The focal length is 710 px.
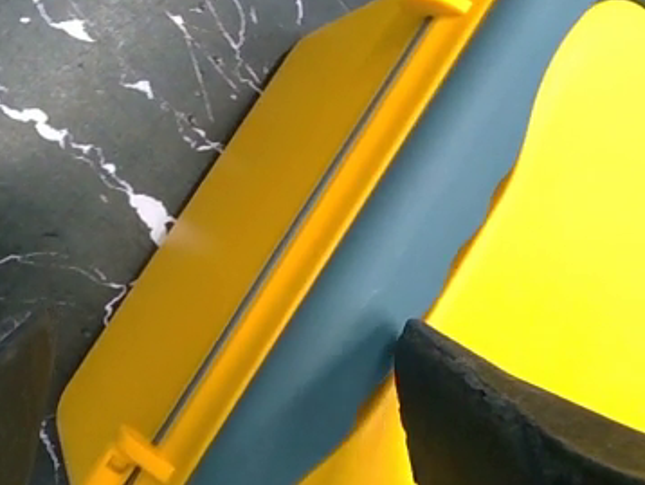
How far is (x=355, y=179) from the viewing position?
162mm

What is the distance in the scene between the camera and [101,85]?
0.886 feet

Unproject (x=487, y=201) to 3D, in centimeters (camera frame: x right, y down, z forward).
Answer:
(3.6, -0.9, 16.2)

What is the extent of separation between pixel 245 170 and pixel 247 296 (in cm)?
8.4

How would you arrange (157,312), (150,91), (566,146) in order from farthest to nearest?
(150,91) > (157,312) > (566,146)

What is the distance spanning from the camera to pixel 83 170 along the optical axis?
0.884ft

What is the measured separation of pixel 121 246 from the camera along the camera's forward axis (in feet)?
0.915

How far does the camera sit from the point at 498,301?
6.55 inches

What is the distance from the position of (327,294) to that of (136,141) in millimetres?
157

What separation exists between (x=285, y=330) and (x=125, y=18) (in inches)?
6.96

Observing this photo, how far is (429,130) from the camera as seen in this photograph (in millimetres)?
158

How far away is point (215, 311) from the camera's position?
0.181m

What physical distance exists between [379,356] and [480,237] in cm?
3.5

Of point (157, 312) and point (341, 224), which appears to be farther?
point (157, 312)

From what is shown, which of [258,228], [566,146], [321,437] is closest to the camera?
[321,437]

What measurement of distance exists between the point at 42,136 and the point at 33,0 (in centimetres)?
5.1

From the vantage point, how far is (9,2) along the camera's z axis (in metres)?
0.252

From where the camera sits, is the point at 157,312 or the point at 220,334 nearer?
the point at 220,334

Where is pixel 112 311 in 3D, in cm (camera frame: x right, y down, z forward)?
(-8.5, 2.8, 27.9)

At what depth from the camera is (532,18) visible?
16.5 centimetres

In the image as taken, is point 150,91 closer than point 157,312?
No

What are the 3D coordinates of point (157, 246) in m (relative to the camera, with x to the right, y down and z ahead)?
(-0.068, 0.001, 0.285)

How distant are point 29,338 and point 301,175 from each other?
86mm
